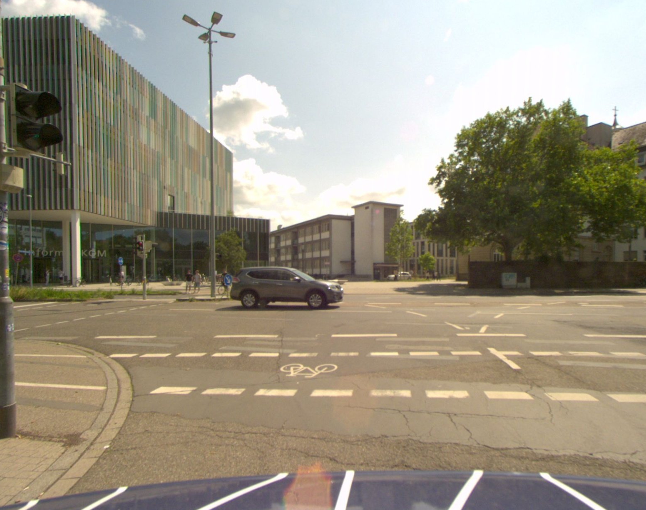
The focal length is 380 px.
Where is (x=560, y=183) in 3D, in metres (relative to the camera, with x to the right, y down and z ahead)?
(18.99, -5.66, 29.32)

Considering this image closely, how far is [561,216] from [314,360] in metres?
25.7

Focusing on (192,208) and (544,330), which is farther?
(192,208)

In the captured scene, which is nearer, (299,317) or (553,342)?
(553,342)

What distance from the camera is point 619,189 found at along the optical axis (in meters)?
25.9

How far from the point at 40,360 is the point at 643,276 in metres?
40.2

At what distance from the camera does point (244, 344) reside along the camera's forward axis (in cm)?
874

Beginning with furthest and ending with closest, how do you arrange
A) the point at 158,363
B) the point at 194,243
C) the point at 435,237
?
the point at 194,243 → the point at 435,237 → the point at 158,363

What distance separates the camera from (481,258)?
5237 centimetres

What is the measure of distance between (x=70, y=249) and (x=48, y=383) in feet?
172

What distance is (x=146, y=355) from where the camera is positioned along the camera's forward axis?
7924 millimetres

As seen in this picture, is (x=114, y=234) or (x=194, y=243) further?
(x=194, y=243)

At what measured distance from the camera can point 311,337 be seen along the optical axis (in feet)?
30.7

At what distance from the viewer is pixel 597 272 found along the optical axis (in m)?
30.9

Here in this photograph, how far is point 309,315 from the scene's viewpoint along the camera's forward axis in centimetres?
1372

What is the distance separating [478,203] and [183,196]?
161 ft

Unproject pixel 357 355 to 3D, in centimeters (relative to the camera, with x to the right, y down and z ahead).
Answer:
(73, 206, 756)

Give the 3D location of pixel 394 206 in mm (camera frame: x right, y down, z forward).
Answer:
(12322, -8063, 63989)

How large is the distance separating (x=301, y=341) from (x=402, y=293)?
2243cm

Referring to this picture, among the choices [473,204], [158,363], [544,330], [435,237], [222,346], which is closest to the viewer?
[158,363]

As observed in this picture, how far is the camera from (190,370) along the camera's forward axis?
6526 mm

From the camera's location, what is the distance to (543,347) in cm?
781

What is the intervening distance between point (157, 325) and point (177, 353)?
4758 mm
